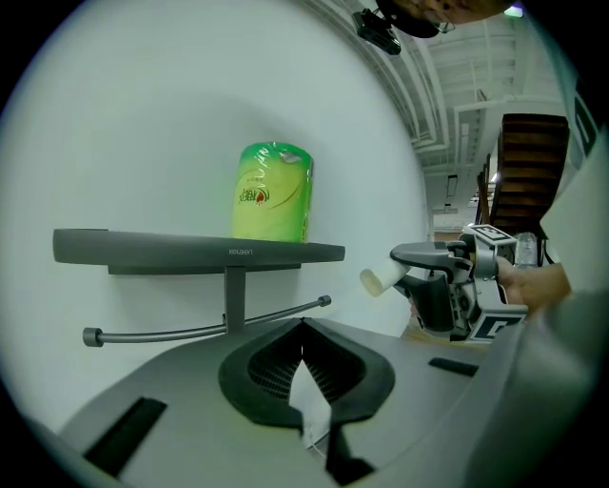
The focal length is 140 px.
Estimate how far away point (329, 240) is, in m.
0.31
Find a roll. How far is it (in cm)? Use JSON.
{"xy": [274, 191], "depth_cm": 12.7}
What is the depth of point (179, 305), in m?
0.14
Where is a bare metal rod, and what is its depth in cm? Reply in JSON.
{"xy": [190, 334], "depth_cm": 9.4}
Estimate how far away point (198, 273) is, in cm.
15.2
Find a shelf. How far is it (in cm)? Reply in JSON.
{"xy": [190, 249], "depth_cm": 7.8}
